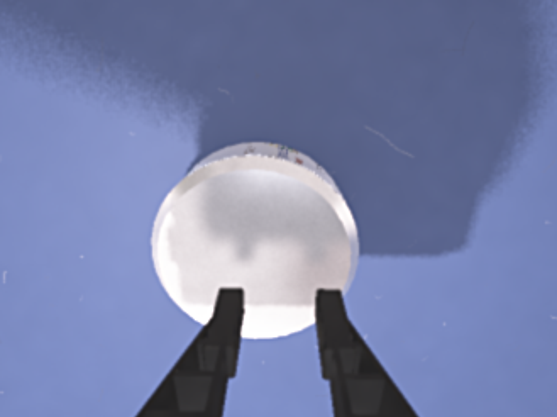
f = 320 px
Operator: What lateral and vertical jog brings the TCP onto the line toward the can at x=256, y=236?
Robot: 0.009 m left, then 0.015 m up
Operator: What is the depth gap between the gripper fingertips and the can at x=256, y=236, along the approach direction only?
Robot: ~0.019 m
